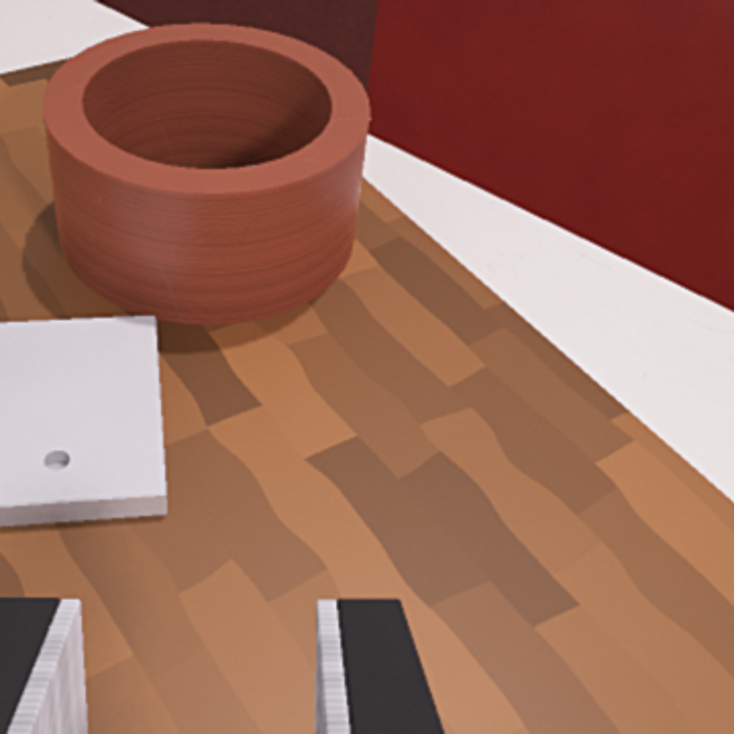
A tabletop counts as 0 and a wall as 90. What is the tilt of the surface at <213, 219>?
about 90°
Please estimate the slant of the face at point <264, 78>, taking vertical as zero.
about 0°
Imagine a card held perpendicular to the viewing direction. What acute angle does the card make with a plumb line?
about 44°
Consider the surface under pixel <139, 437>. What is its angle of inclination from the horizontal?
about 0°
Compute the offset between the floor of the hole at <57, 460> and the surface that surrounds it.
about 0.4 centimetres
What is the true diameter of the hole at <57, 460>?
about 0.7 centimetres
